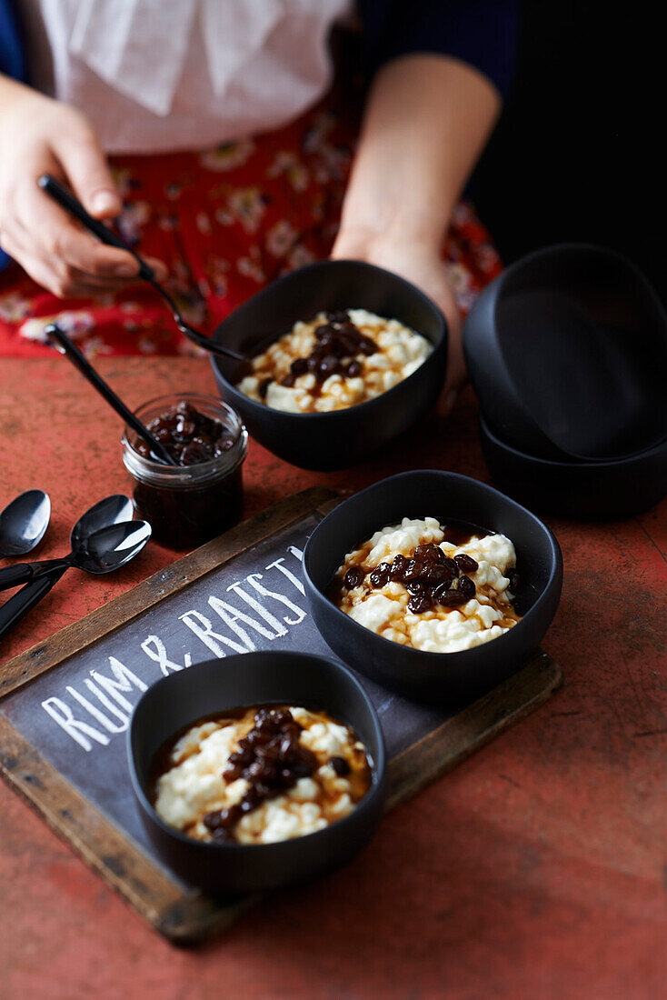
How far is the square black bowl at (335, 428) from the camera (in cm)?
85.7
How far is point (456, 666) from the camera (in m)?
0.744
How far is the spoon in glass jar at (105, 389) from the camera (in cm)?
79.7
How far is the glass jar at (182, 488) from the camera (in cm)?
80.8
